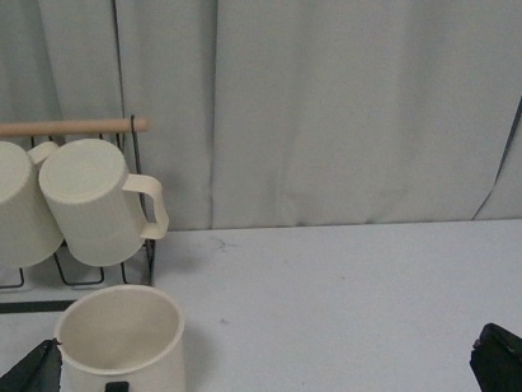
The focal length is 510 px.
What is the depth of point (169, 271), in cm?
57.4
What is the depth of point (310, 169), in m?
0.592
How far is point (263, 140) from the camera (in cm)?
56.2
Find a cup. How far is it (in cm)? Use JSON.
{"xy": [120, 336], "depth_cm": 43.6}
